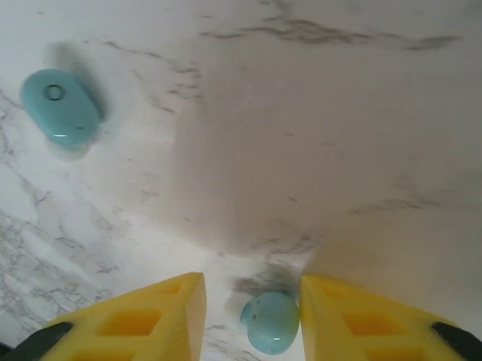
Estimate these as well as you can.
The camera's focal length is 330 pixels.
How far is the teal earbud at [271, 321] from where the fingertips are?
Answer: 1.0 cm.
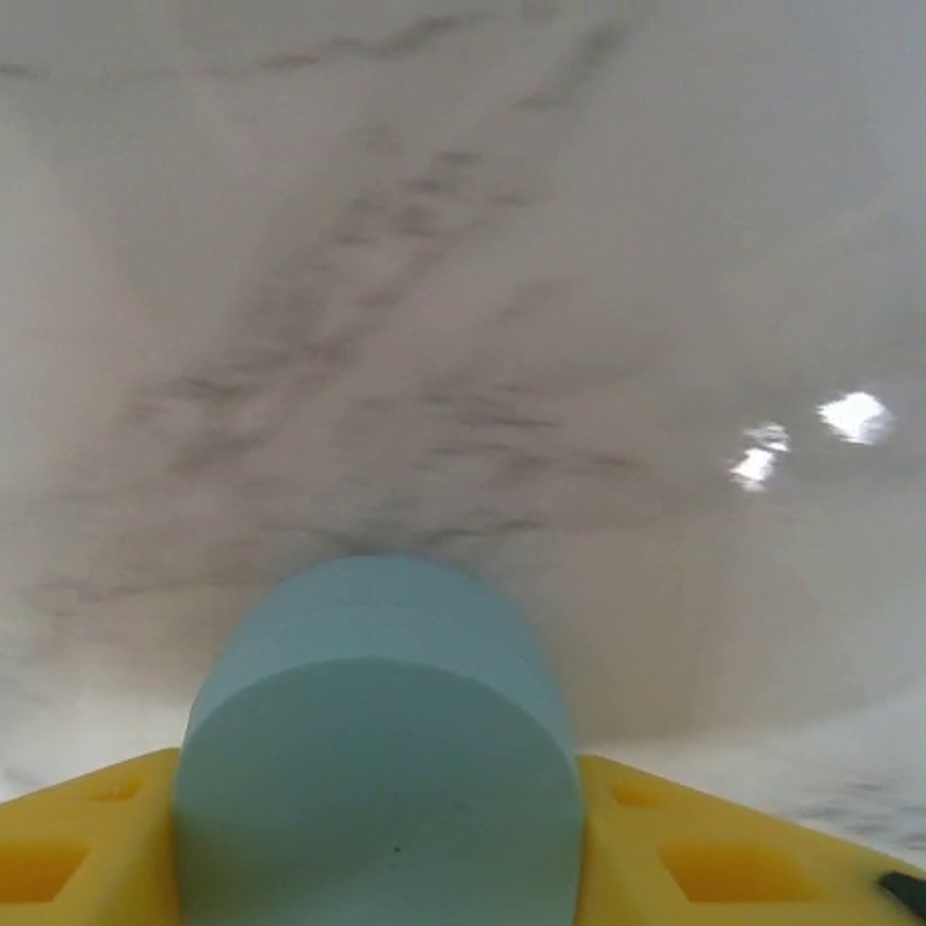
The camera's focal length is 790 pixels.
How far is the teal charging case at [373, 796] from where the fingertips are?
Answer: 2.0 cm.
